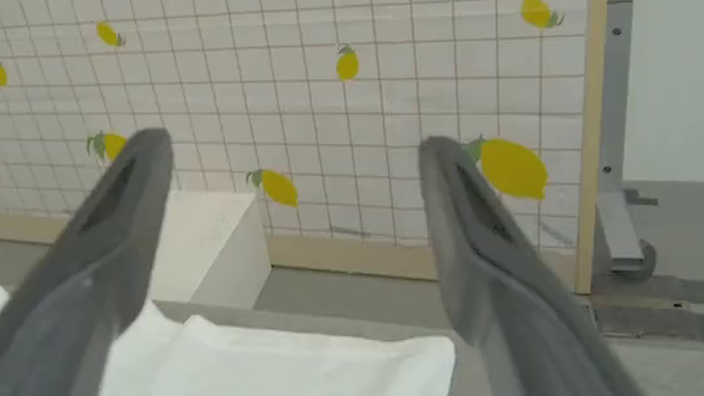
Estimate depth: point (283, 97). about 874 mm
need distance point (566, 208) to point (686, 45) about 295 mm
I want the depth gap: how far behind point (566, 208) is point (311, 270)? about 177 mm
